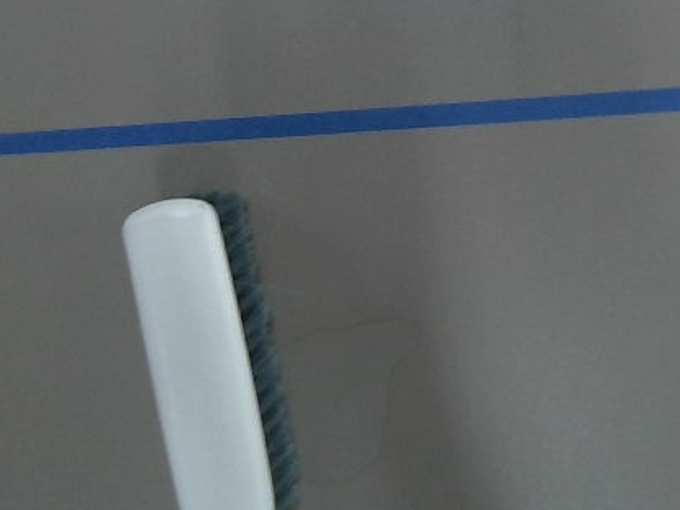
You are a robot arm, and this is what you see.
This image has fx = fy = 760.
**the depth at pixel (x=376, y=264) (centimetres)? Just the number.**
33.4

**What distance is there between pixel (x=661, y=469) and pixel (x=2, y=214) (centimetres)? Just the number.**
31.5

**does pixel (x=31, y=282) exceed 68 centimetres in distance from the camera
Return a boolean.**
False

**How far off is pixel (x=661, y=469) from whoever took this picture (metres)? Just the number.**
0.325

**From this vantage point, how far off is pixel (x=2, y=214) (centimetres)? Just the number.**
35.8

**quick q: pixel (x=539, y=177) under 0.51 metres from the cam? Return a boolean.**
True

